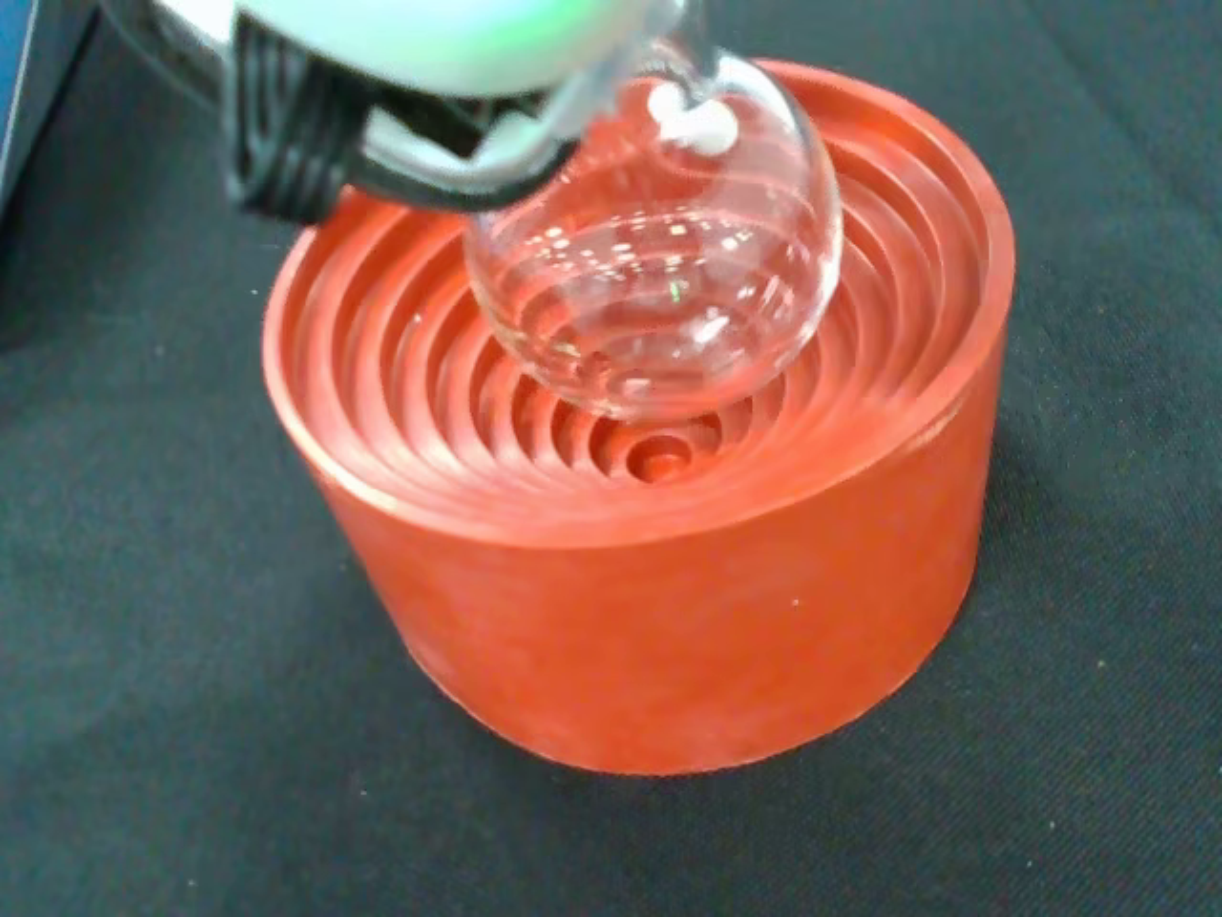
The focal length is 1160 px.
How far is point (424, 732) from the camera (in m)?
0.165
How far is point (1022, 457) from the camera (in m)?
0.182
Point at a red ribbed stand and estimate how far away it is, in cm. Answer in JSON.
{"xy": [650, 554], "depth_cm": 12.0}
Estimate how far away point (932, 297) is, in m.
0.147
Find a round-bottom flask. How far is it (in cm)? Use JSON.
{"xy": [659, 258], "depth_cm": 14.0}
